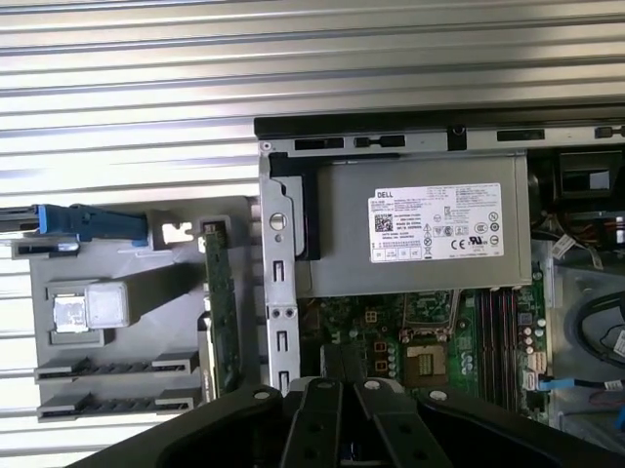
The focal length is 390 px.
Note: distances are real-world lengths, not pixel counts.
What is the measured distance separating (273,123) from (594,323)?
37.7 cm

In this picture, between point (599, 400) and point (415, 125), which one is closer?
point (415, 125)

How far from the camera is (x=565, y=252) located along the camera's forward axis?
35.2cm

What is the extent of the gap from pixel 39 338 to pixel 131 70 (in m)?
0.278

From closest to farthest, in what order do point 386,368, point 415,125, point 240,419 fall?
point 240,419 < point 415,125 < point 386,368

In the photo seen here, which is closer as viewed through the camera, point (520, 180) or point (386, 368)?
point (520, 180)

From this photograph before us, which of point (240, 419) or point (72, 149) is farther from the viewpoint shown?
point (72, 149)

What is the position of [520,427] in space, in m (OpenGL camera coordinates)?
(0.048, -0.044, -0.089)

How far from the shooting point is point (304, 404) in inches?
4.02

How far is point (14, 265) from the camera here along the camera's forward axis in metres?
0.379

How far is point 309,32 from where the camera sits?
14.67 inches

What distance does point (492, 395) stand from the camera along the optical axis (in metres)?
0.364

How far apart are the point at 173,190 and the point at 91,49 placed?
161 mm

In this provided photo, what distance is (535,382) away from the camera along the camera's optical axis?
1.183 ft

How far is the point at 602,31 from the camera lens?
0.366 metres

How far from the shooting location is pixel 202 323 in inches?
12.06

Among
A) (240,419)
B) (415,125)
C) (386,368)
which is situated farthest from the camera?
(386,368)

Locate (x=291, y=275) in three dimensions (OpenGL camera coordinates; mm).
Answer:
(-12, -20, -207)

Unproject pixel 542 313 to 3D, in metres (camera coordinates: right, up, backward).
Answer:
(0.221, -0.073, -0.369)

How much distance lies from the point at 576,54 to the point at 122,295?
1.467 feet

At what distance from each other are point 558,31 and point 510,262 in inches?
11.20

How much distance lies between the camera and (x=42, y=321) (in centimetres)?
37.2

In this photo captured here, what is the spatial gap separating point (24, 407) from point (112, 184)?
0.786ft
